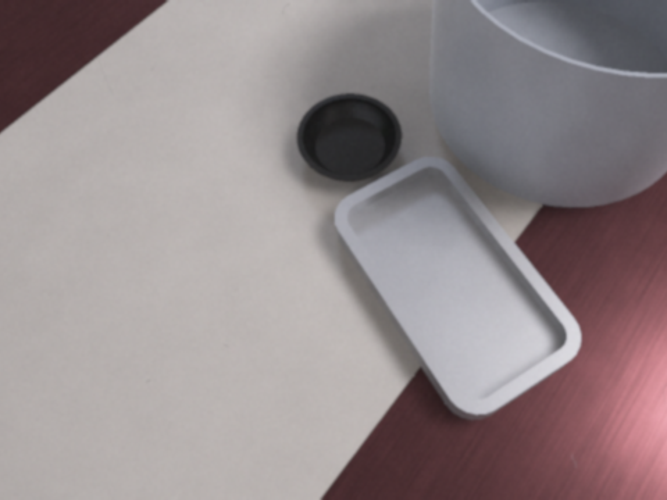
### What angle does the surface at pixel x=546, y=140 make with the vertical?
2 degrees

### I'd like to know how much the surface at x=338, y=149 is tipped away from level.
0 degrees

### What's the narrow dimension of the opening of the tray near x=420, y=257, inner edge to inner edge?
6.8 cm

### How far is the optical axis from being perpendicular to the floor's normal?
65 degrees

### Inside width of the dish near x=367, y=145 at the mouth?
6.0 cm

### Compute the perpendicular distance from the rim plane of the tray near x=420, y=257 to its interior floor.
1.0 cm

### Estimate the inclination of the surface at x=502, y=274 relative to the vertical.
89 degrees

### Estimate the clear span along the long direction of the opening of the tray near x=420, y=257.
13.4 cm

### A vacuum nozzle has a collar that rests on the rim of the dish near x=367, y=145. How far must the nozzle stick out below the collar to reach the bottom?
1.1 cm

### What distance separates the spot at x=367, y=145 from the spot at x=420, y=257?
8.9 cm

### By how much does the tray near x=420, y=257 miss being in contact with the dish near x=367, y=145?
0.5 cm

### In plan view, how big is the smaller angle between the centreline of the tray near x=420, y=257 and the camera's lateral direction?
60 degrees

